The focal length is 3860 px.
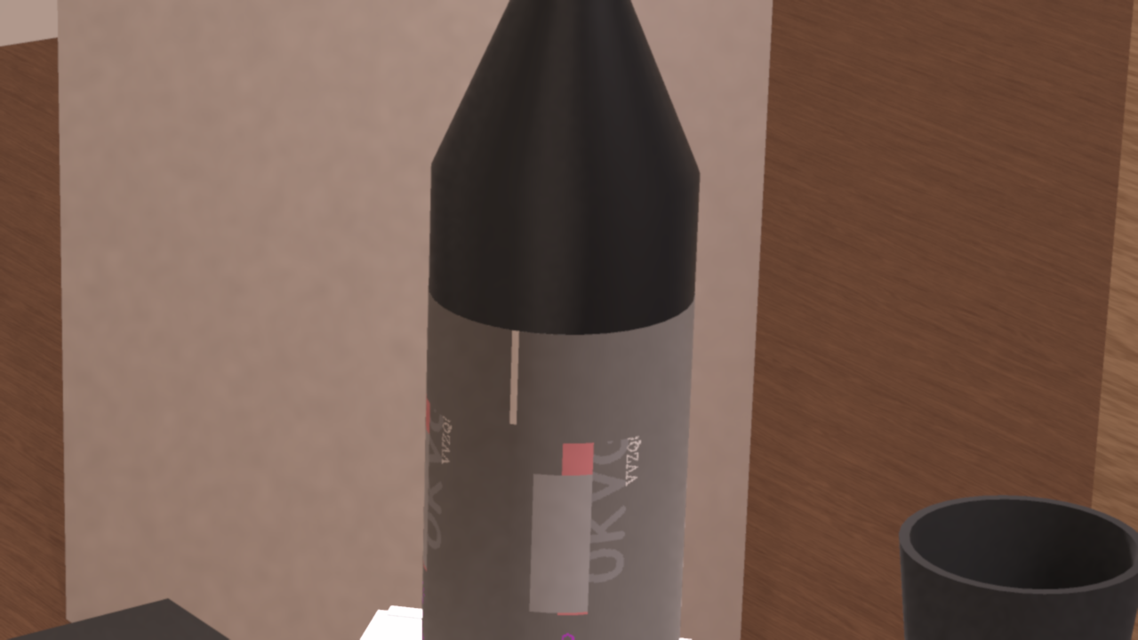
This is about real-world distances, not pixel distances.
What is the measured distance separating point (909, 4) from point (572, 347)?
554.4cm

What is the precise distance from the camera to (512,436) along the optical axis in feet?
3.538

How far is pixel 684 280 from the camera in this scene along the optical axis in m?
1.083

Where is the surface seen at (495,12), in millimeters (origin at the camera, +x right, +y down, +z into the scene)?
(-62, -258, 3244)

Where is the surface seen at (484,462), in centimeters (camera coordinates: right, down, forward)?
(-2.4, 4.0, 108.5)

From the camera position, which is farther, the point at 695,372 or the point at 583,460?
the point at 695,372

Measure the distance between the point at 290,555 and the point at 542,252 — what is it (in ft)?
8.695

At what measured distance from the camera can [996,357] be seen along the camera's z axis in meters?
4.941

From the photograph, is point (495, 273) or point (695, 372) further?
point (695, 372)

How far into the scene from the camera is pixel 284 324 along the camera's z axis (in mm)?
3616

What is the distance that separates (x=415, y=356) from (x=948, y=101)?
270.2cm

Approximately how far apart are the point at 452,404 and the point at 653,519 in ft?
0.217

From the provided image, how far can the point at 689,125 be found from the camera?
10.919 feet

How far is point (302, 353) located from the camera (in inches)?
141.67

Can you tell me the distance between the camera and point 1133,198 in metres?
3.229

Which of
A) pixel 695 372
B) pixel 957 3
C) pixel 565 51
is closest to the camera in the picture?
pixel 565 51

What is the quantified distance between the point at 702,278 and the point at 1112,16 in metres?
3.270

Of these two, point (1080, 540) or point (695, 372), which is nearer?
point (1080, 540)

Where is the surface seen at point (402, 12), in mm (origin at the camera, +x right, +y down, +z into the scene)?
(-145, -268, 3359)

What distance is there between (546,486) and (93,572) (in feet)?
9.796

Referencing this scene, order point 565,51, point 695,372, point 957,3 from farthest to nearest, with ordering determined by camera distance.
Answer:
1. point 957,3
2. point 695,372
3. point 565,51

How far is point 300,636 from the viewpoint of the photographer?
3.697 m

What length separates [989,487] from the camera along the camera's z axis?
4527 millimetres
